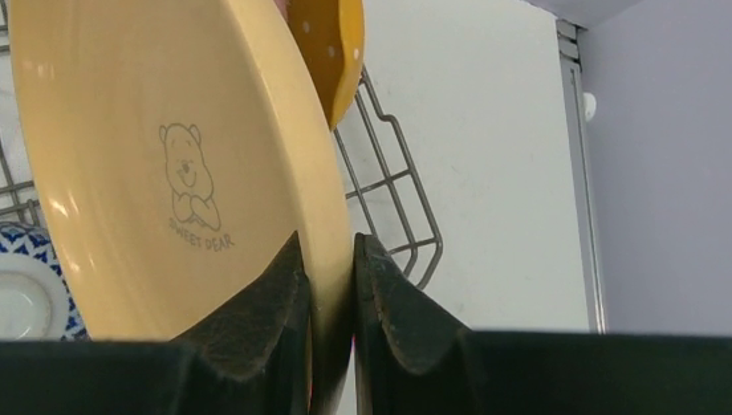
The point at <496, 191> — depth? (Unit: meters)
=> 0.622
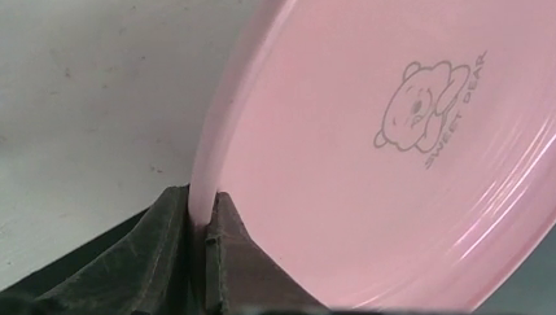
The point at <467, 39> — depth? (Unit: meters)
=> 0.185
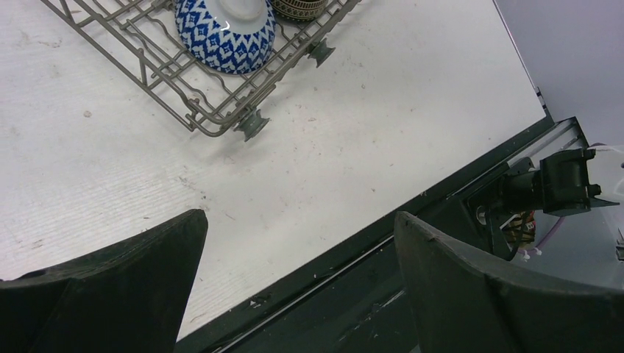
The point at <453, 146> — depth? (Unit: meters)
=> 0.514
